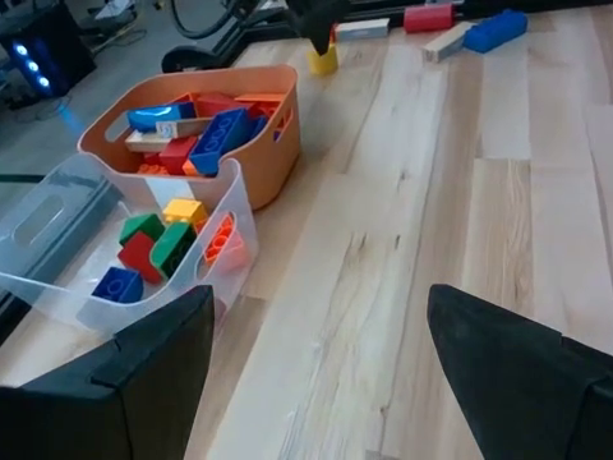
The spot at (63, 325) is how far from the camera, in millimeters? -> 342
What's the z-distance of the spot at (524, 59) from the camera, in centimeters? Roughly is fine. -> 48
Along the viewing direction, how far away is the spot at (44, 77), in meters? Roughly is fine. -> 3.31
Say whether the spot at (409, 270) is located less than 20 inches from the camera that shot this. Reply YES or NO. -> YES
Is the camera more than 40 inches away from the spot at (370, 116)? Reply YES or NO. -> NO
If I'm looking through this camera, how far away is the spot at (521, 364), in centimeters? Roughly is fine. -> 7
